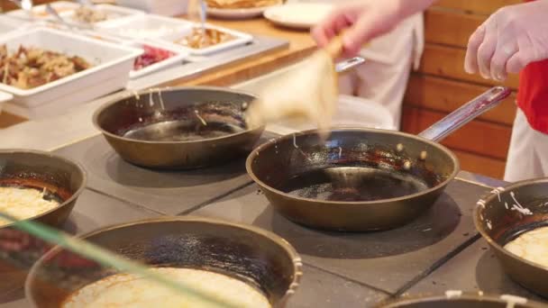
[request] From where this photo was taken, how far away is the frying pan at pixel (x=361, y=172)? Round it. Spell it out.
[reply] one hundred sixty centimetres
